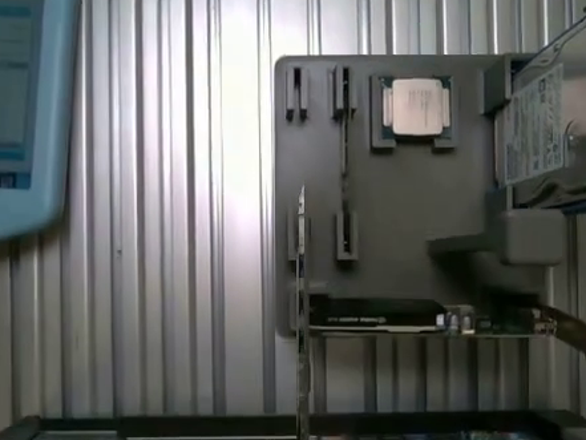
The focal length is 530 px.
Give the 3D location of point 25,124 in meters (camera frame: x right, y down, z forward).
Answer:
(-0.195, -0.070, 0.376)

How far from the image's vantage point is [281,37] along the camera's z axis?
1.396 feet

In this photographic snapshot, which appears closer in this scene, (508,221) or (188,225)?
(508,221)

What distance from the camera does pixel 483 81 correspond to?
0.42 metres

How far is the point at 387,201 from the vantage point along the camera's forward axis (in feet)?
1.34

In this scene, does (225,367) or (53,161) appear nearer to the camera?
(53,161)

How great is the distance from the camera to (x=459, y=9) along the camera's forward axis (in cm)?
43.6

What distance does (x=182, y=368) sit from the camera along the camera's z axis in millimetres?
397

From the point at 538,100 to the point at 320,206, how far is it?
0.16 metres

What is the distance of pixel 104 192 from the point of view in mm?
407

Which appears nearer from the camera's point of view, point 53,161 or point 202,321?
point 53,161

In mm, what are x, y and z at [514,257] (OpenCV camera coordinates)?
(112, 19, 269)

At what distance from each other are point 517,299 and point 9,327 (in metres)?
0.38

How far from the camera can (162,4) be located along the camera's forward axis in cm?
42.6

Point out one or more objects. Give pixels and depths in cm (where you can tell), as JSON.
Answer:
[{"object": "ram", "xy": [302, 323]}, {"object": "hard drive", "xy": [569, 112], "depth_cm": 31.3}, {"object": "silver processor chip", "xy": [416, 105], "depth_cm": 40.3}, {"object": "green expansion card", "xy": [439, 321], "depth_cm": 33.1}, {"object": "holder", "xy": [411, 242], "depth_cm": 40.7}]

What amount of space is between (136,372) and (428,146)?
28.7 cm

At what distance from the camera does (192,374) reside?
0.40 metres

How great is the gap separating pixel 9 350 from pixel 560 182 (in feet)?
1.33
